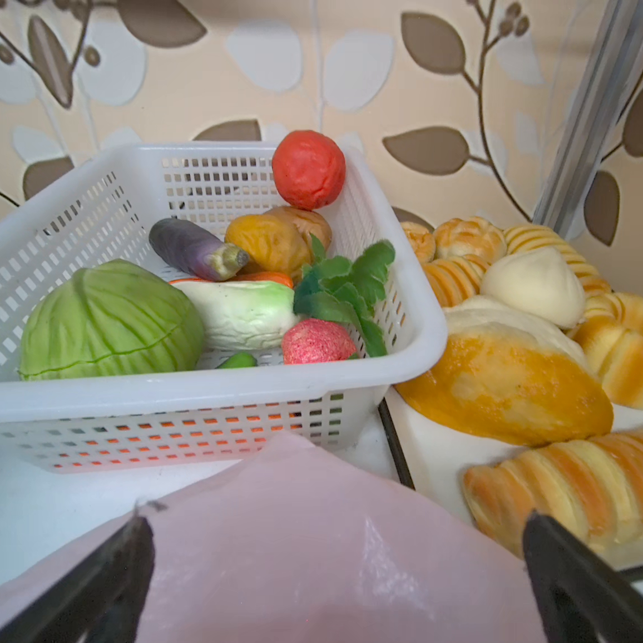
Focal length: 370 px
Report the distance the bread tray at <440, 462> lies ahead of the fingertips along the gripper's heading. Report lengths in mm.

Approximately 110mm.

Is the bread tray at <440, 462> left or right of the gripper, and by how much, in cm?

Estimate: 6.4cm to the right.

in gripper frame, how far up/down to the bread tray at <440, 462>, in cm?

Go 9.0cm down.

